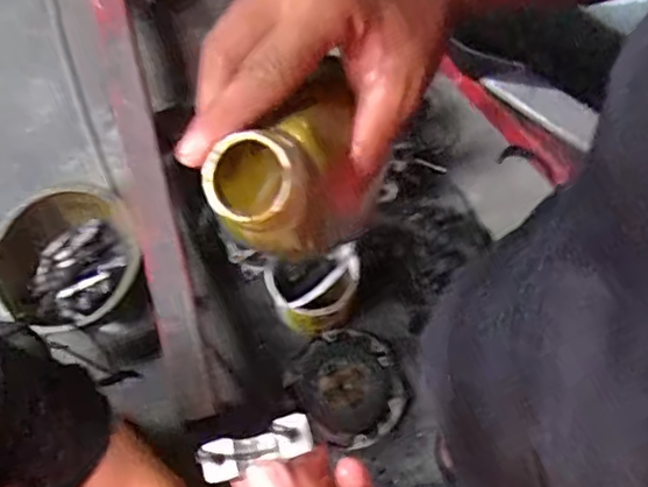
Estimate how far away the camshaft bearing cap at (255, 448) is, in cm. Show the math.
Edge pixels: (201, 468), (311, 430)
Actual span ~ 5.1 cm
Span in the image = sqrt((311 - 201)**2 + (468 - 430)**2) = 116 px
Focal length ~ 690 px
Depth = focal length * actual span / span in the image = 690 * 5.1 / 116 = 30.3 cm
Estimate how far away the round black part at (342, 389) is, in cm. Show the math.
Edge pixels: (319, 336), (382, 439)
Actual span ~ 25.6 cm
Span in the image = sqrt((382 - 319)**2 + (439 - 336)**2) = 121 px
Depth = focal length * actual span / span in the image = 690 * 25.6 / 121 = 146.0 cm
